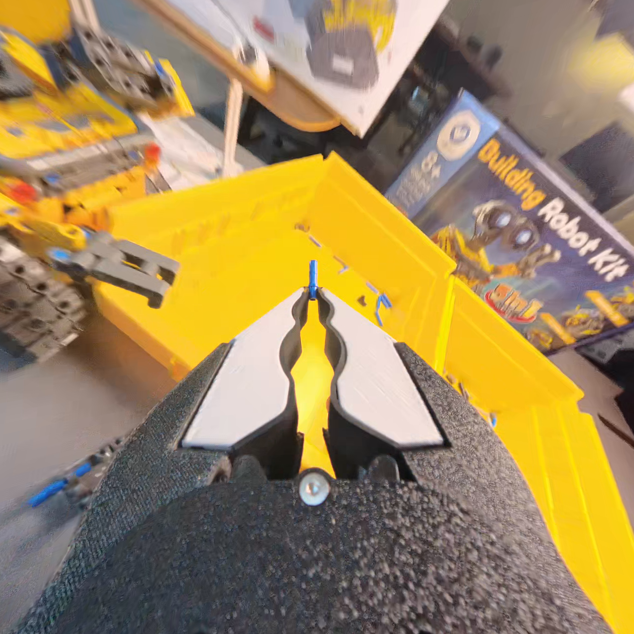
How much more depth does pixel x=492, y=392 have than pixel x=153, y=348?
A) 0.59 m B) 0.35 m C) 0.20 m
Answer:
C) 0.20 m
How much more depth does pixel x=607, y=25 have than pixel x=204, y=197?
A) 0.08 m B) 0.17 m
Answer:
A) 0.08 m
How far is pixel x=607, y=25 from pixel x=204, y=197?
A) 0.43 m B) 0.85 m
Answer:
A) 0.43 m
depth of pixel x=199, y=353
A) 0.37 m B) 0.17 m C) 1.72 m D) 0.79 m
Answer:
B) 0.17 m
